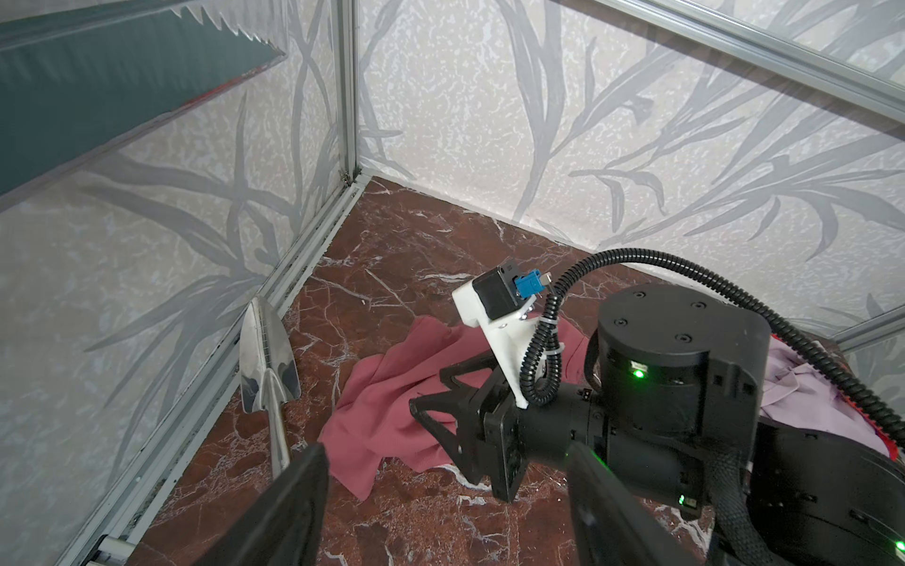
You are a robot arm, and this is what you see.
### To close up the packing gap between the gripper and the shiny steel garden trowel, which direction should the shiny steel garden trowel be pushed, as seen from the camera, right or left?
right

### Sharing only one half of the picture, right or left, which half would mostly leave out the shiny steel garden trowel?
right

